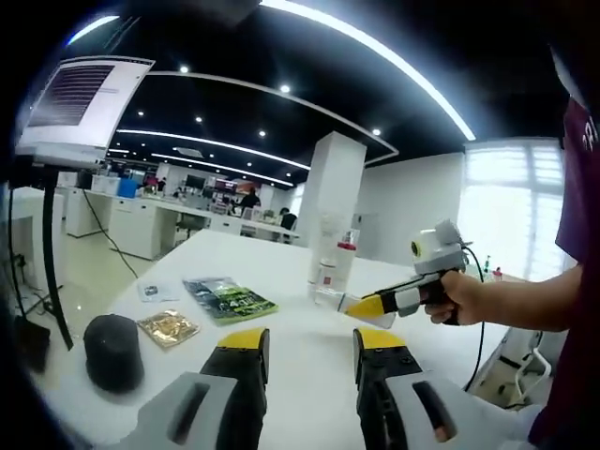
Q1. In the actual world, pixel 292,128 is how far from pixel 215,150?
1) 2.72 m
2) 4.67 m
A1. 1

Q2. In the actual world, pixel 292,95 is how far from pixel 318,353?
1) 5.09 m
2) 2.95 m
A2. 2

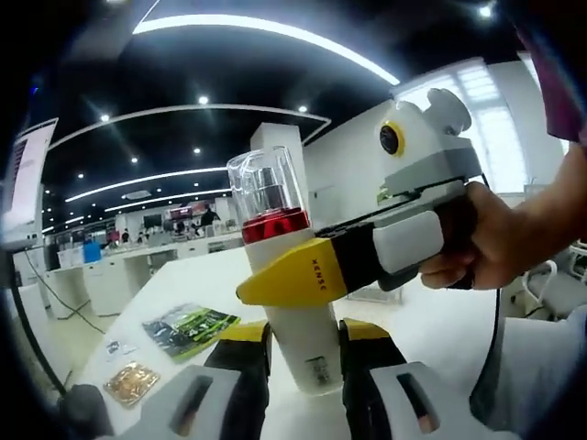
Q3. In the actual world, pixel 320,318 is how far from pixel 348,69?
1) 11.43 m
2) 23.14 m
3) 5.65 m
4) 2.79 m
A3. 4

Q4. In the actual world, pixel 381,102 is how far from pixel 398,247?
1) 3.50 m
2) 11.91 m
3) 6.45 m
A4. 1

